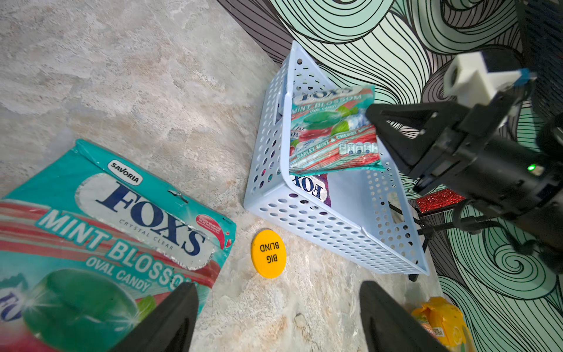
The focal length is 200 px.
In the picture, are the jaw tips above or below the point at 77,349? In the picture, the jaw tips are above the point at 77,349.
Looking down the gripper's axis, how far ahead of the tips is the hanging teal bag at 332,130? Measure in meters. The hanging teal bag at 332,130: 0.180 meters.
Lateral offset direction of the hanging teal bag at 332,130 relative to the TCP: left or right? Right, I think.
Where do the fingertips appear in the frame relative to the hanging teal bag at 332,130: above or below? In the frame, the fingertips are below the hanging teal bag at 332,130.
